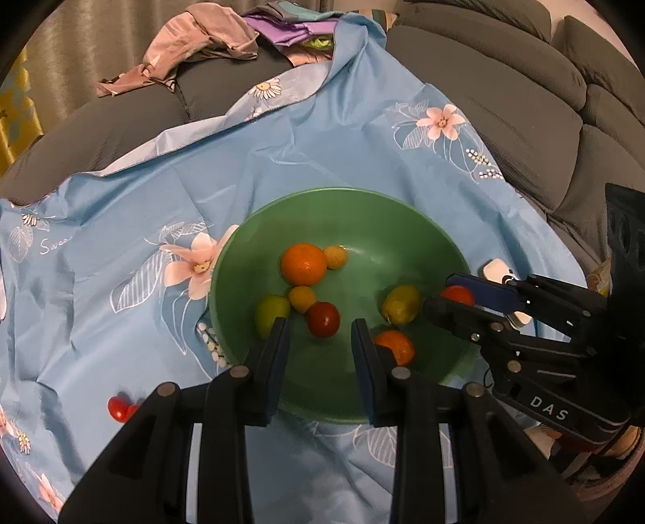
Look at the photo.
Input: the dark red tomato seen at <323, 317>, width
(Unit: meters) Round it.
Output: around 0.03 m
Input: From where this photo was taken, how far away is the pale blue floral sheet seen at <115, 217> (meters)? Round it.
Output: around 0.31 m
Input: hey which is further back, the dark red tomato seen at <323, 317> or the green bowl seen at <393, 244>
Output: the green bowl
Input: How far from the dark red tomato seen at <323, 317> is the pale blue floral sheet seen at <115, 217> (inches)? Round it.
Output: around 16 in
